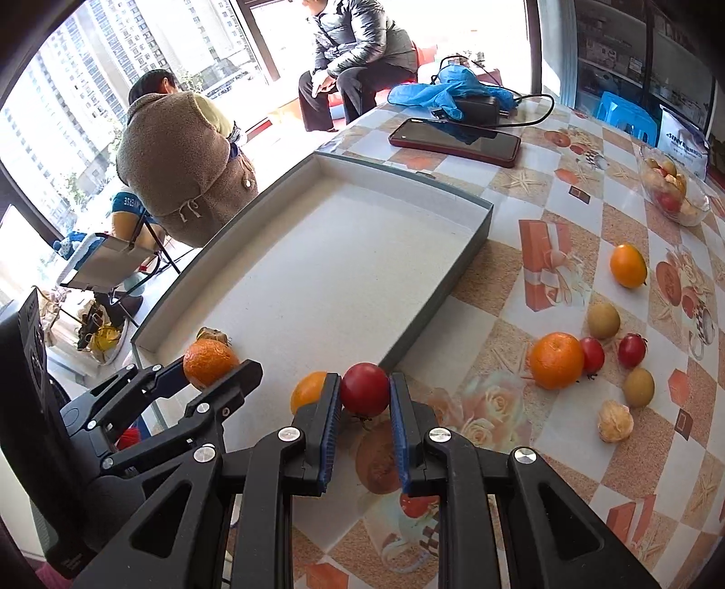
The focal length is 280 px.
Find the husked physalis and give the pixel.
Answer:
(615, 420)

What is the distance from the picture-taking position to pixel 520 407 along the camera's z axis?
147 millimetres

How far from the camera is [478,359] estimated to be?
16.8 centimetres

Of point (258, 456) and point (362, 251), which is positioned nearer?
point (258, 456)

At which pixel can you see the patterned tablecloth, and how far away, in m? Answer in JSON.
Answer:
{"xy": [507, 290], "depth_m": 0.185}

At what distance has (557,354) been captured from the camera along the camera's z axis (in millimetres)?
130

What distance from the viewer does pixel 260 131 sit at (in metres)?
1.536

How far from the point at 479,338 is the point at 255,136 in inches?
78.51

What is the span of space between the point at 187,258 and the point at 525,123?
58.17 inches

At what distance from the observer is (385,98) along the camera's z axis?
107.9 cm

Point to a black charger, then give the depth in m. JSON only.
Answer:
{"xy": [476, 109], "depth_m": 0.281}

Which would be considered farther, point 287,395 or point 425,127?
point 425,127

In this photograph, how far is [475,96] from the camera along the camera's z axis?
28.1 cm

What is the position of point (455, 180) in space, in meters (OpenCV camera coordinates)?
(0.093, -0.133, 0.255)

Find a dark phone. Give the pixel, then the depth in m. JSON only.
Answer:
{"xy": [455, 141], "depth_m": 0.279}

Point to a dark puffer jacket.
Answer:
[357, 33]

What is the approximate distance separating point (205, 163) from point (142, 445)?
820mm

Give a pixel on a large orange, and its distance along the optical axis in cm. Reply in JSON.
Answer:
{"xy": [557, 361], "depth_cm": 12.8}

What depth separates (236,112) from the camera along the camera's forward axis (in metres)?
1.488

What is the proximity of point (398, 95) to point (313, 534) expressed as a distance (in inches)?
21.21

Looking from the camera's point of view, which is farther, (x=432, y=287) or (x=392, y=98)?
(x=392, y=98)

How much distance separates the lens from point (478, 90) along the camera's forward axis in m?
0.272

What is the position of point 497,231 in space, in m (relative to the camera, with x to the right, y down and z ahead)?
(0.112, -0.066, 0.213)
